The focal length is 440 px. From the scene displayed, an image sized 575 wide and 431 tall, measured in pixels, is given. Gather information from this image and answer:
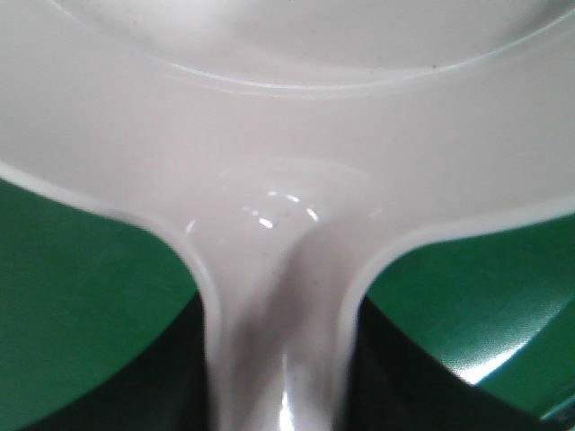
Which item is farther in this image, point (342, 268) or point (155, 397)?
point (342, 268)

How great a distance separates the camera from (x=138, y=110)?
0.118 metres

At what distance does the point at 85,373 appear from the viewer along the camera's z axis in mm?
239

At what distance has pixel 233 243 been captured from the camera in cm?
11.1

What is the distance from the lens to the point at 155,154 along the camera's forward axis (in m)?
0.115

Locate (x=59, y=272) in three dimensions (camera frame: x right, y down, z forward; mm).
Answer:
(-93, 33, 194)

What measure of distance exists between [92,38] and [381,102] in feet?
0.259

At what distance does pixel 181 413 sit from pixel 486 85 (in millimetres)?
103

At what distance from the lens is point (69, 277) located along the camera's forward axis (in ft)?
0.648

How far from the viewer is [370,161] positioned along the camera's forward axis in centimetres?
11.6

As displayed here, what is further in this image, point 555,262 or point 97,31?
point 555,262

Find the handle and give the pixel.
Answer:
(278, 341)

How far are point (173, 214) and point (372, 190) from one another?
0.169ft

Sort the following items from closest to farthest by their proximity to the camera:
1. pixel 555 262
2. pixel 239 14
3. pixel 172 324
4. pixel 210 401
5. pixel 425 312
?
1. pixel 210 401
2. pixel 172 324
3. pixel 239 14
4. pixel 555 262
5. pixel 425 312

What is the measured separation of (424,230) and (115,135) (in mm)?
86

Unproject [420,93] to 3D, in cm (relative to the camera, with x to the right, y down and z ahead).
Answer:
(3.9, -2.7, 11.8)

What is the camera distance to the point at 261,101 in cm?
14.4

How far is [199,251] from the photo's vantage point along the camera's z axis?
0.362ft
